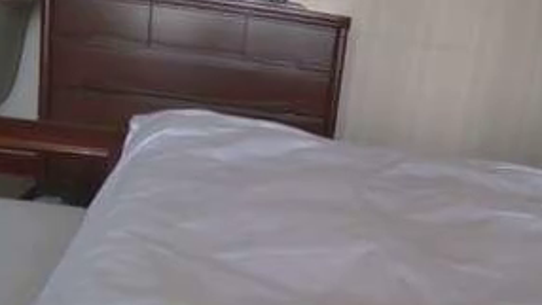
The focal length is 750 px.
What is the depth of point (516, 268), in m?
0.835
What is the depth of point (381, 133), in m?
3.564
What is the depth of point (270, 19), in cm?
288.5
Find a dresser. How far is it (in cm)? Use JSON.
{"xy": [131, 48], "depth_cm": 283.9}
